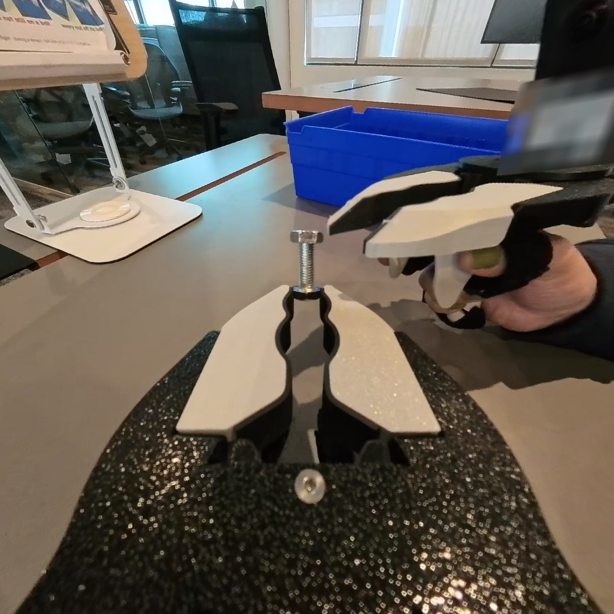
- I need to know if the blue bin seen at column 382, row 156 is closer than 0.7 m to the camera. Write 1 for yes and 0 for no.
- 1
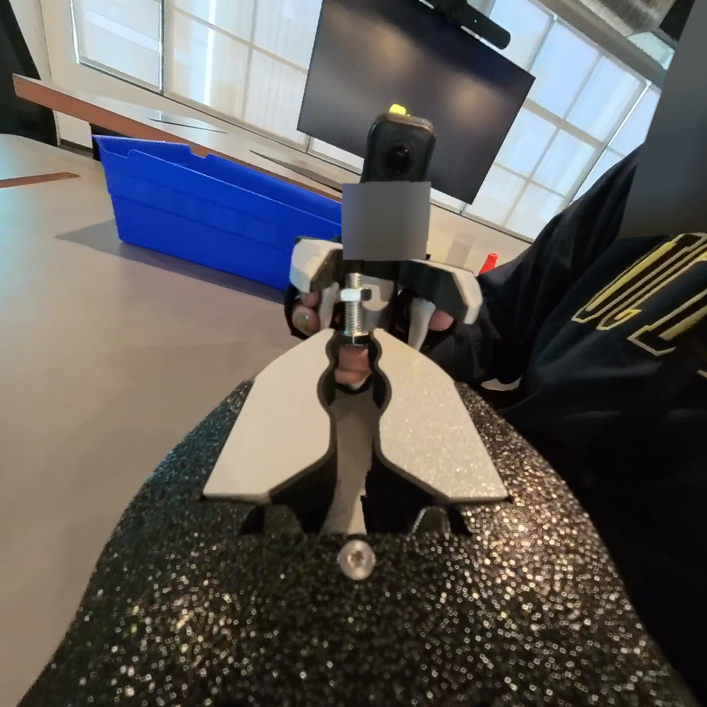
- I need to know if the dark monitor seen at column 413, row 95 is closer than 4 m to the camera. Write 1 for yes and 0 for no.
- 1
